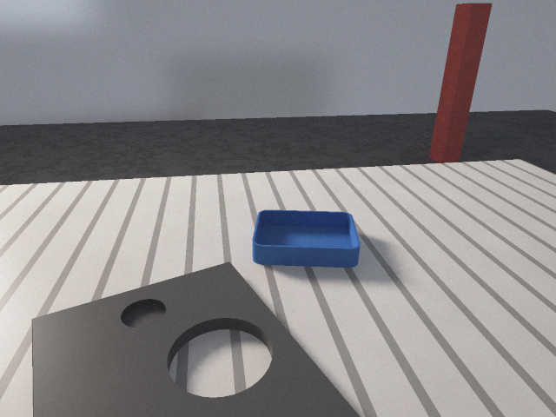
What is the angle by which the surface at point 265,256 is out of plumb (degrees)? 0
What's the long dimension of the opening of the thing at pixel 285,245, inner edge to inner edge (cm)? 7.3
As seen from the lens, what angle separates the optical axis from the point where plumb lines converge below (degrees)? 65
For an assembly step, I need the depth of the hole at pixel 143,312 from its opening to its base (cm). 0.5
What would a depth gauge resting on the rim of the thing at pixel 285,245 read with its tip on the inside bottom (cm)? 1.4
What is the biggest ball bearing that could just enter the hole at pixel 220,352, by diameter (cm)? 5.1
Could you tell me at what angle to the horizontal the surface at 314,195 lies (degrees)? 0
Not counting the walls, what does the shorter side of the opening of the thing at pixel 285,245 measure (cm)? 5.6
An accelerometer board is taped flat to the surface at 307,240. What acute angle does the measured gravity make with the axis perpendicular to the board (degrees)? 0
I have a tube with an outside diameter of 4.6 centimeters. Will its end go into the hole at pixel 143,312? No.
